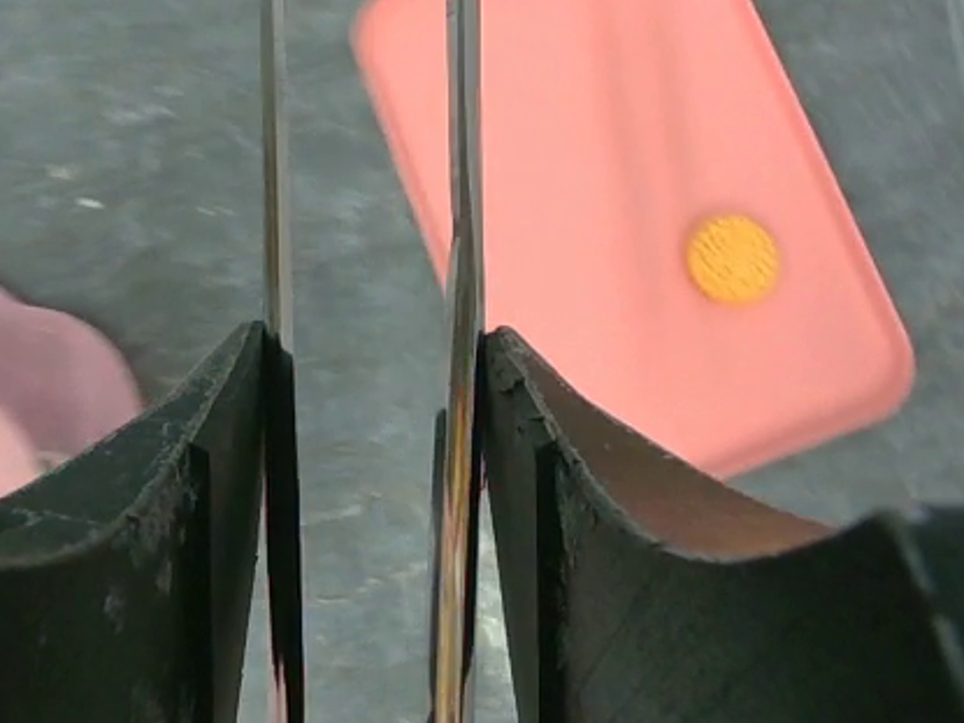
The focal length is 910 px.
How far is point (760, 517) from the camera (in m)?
0.07
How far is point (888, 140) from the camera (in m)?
0.51
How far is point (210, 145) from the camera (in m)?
0.51
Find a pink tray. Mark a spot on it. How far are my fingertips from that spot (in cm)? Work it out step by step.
Where the fingertips would meet: pixel (373, 348), depth ≈ 14.9 cm
Pink tray: pixel (639, 103), depth ≈ 50.7 cm
Ahead = object depth - fingertip depth = 50.7 - 14.9 = 35.8 cm
Right of the fingertips ≈ 14.4 cm
Down from the fingertips ≈ -9.4 cm
Distance = √(ahead² + right² + down²) = √(35.8² + 14.4² + (-9.4)²) = 39.7 cm
